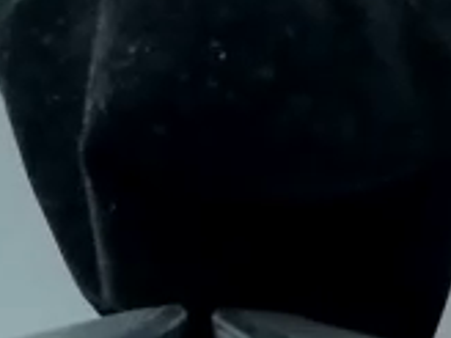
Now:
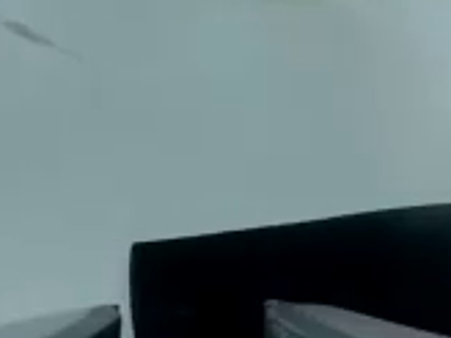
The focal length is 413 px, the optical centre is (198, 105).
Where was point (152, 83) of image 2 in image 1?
out of view
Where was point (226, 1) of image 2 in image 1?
out of view
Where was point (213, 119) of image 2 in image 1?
out of view
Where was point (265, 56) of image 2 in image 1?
out of view
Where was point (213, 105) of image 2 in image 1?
out of view
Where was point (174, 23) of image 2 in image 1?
out of view
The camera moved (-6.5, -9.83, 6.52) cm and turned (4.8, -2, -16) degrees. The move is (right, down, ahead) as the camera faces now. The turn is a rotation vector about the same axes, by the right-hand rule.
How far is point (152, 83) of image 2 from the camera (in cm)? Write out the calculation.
Match in image 1: out of view, so can't triangulate
Depth by eye ≈ 17.4 cm
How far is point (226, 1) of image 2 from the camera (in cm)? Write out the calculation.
Match in image 1: out of view, so can't triangulate
Depth by eye ≈ 22.5 cm
